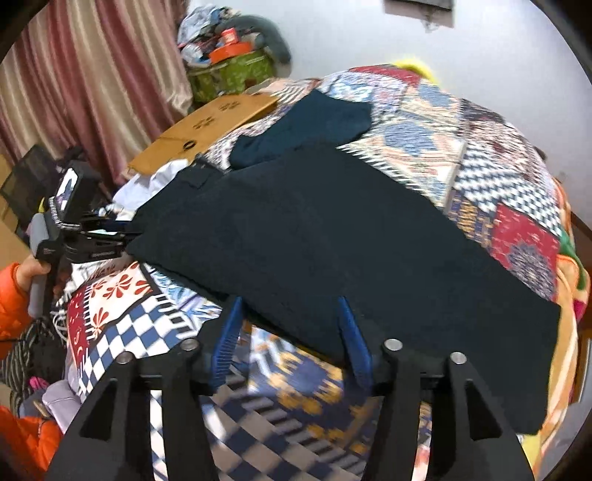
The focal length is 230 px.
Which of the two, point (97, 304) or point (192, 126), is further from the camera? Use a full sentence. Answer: For point (97, 304) versus point (192, 126), the deeper object is point (192, 126).
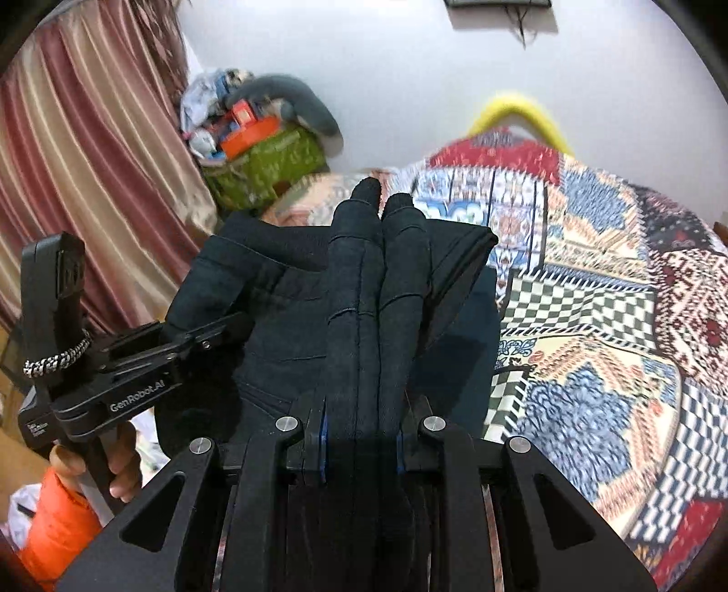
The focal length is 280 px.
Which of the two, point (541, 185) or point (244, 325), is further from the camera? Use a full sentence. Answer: For point (541, 185) versus point (244, 325), the deeper object is point (541, 185).
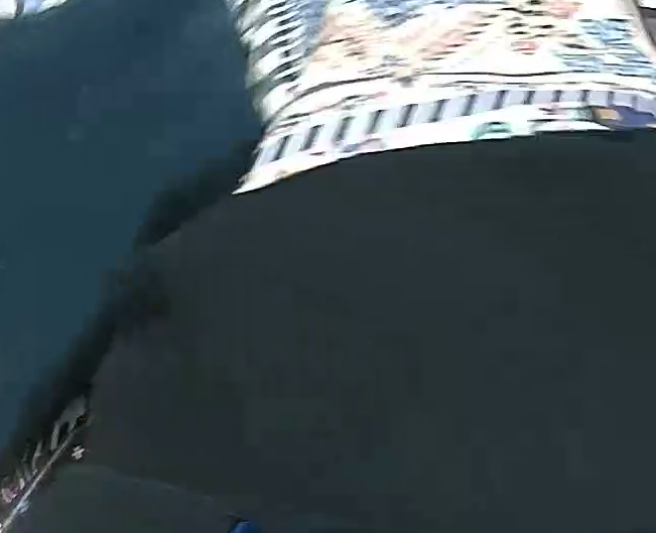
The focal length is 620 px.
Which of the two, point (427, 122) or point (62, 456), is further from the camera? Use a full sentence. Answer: For point (427, 122) versus point (62, 456), the deeper object is point (62, 456).
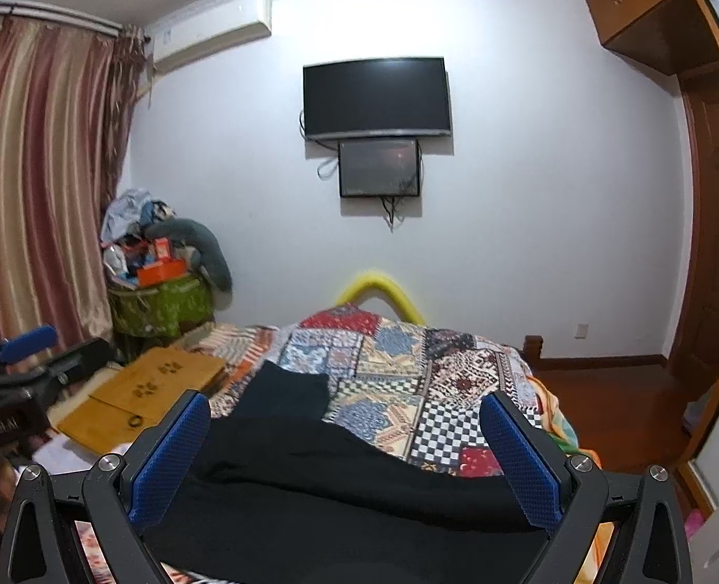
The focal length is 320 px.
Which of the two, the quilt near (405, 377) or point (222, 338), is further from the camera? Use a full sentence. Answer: For the quilt near (405, 377) versus point (222, 338), the deeper object is point (222, 338).
